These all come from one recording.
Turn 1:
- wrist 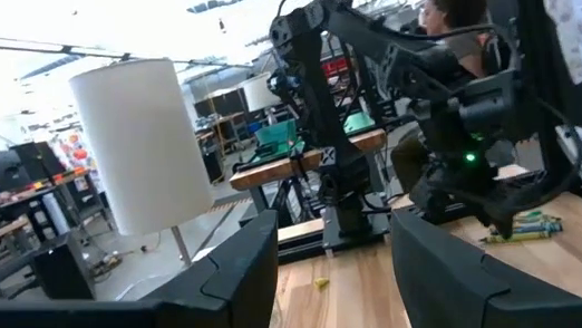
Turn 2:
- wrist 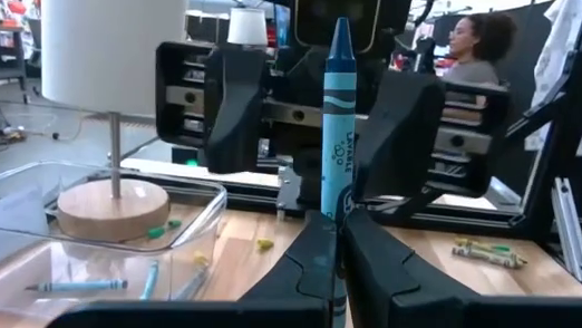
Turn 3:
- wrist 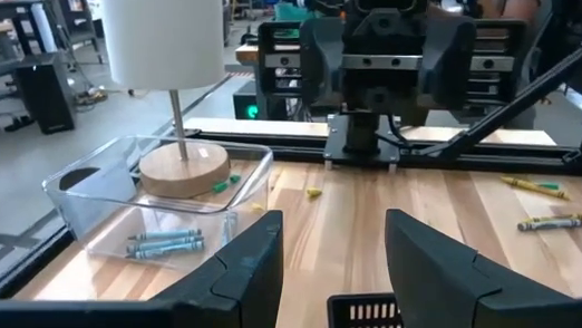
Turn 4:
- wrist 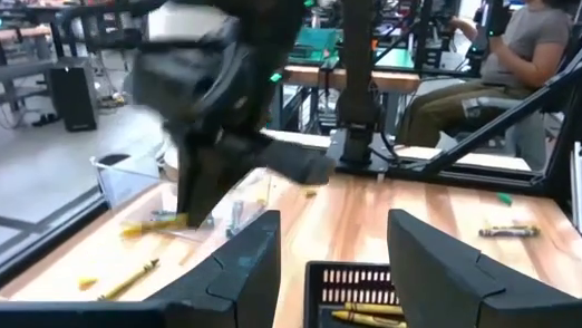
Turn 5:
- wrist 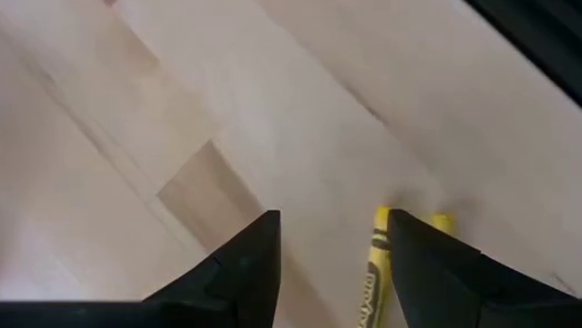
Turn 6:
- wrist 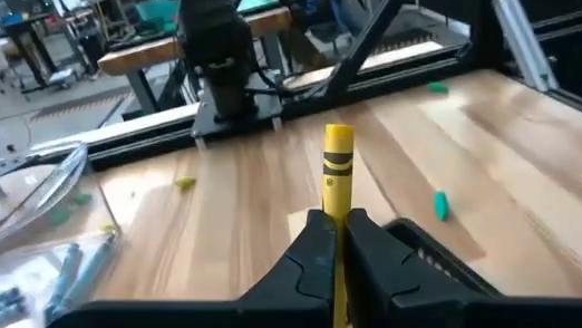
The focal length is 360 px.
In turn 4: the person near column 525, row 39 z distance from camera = 1591 millimeters
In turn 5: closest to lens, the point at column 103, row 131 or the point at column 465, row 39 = The point at column 465, row 39
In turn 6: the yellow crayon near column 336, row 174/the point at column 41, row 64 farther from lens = The point at column 41, row 64
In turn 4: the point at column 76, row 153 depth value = 2958 millimeters
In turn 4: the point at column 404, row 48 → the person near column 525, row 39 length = 715 millimeters
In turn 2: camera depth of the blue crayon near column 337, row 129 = 102 millimeters
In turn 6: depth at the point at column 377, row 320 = 67 millimeters
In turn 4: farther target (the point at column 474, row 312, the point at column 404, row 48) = The point at column 404, row 48
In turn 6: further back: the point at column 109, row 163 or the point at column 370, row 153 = The point at column 109, row 163
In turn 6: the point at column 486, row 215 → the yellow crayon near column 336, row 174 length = 229 millimeters
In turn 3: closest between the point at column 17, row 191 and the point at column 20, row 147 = The point at column 17, row 191
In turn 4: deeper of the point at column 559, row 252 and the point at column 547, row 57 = The point at column 547, row 57
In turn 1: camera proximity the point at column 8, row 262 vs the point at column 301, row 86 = The point at column 301, row 86
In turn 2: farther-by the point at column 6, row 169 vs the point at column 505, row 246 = 2299 millimeters
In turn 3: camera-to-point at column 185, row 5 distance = 455 millimeters
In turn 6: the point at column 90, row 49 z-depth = 4895 millimeters
